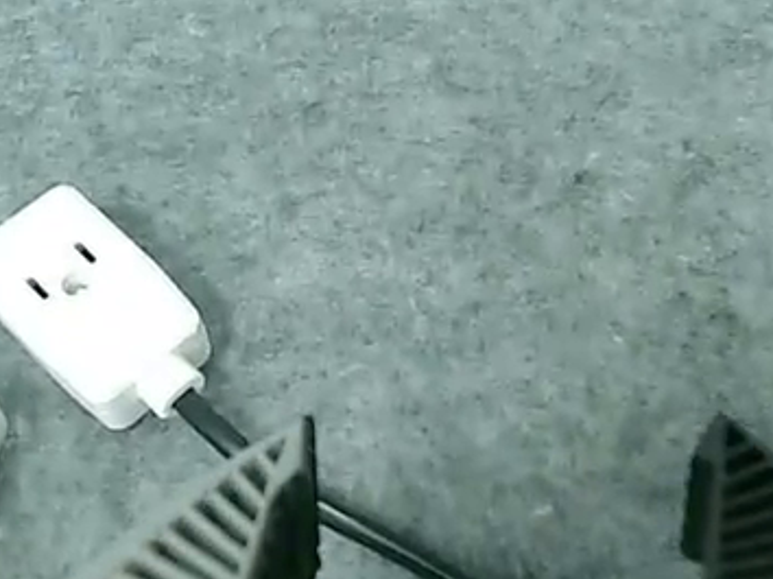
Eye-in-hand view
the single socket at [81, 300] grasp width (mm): 30
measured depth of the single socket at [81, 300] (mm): 200
